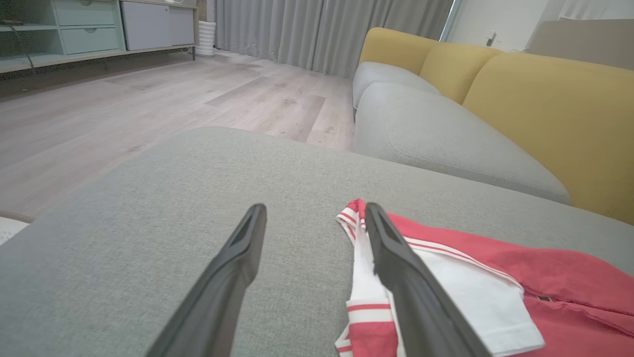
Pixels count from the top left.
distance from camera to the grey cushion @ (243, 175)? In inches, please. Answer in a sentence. The camera is separated from the grey cushion @ (243, 175) by 14 in.
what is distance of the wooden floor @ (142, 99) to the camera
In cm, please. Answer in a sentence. The camera is separated from the wooden floor @ (142, 99) by 151 cm.
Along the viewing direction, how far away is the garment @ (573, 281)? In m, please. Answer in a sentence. From the viewpoint of this photo, the garment @ (573, 281) is 0.24 m away.
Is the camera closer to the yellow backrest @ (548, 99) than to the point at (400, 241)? No.
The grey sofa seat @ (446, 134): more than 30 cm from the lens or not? Yes.
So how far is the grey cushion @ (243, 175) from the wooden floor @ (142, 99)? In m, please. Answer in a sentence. The 3D distance between the grey cushion @ (243, 175) and the wooden floor @ (142, 99) comes to 1.59 m.
